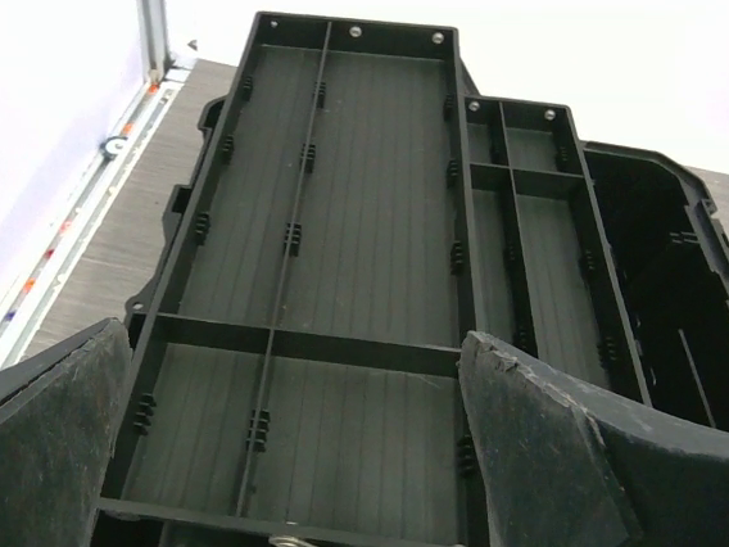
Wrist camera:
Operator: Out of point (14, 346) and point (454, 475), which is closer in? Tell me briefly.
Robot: Between point (454, 475) and point (14, 346), the nearer to the camera turns out to be point (454, 475).
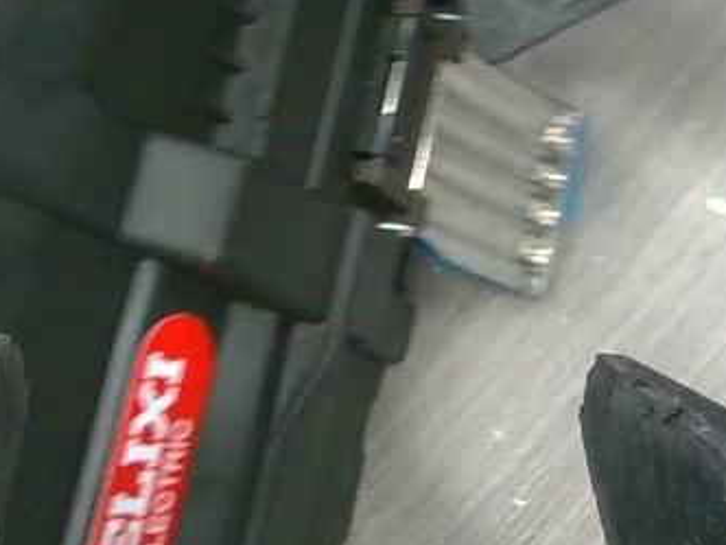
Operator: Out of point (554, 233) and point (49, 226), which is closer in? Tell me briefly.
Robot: Between point (49, 226) and point (554, 233), the nearer to the camera turns out to be point (49, 226).
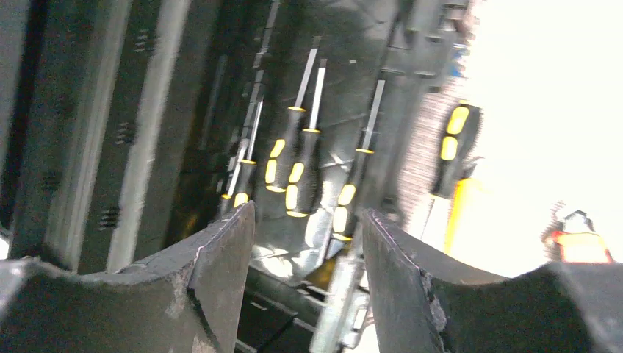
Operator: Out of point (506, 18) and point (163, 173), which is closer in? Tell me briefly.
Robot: Between point (163, 173) and point (506, 18), the nearer to the camera turns out to be point (163, 173).
